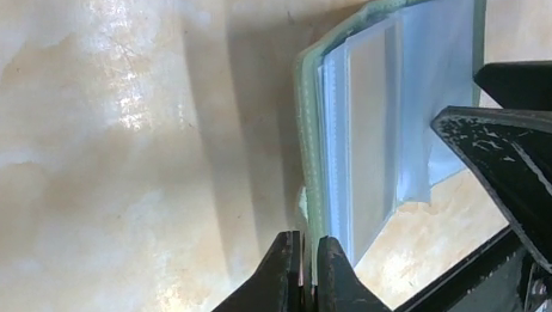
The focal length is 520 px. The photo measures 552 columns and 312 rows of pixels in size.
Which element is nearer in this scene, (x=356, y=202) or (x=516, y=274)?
(x=356, y=202)

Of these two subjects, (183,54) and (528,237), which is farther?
(528,237)

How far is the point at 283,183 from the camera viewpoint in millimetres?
209

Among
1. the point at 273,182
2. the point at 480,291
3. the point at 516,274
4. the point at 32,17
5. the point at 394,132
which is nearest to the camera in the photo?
the point at 32,17

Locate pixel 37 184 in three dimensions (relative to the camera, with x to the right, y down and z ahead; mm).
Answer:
(-66, 8, 147)

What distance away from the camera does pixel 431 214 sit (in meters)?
0.293

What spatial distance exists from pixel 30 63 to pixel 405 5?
0.151 metres

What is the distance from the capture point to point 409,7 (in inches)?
8.65

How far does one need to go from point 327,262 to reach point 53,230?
0.086m

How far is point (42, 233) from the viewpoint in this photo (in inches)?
5.96

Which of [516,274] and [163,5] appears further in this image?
[516,274]

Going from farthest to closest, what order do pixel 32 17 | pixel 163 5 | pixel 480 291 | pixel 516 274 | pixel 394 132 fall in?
pixel 516 274, pixel 480 291, pixel 394 132, pixel 163 5, pixel 32 17

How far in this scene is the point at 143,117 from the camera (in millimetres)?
162

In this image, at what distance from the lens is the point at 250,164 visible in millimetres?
195

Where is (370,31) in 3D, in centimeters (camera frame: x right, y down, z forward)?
(3.7, -4.8, 20.1)

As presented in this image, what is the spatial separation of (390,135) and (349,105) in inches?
1.65

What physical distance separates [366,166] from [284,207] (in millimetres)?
37

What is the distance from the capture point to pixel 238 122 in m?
0.185

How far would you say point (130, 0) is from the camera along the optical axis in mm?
150

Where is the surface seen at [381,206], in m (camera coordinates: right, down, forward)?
(0.048, 0.023, 0.232)

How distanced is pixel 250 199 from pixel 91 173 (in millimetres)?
63

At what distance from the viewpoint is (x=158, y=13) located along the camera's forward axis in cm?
15.6

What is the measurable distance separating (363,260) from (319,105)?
12.1 cm
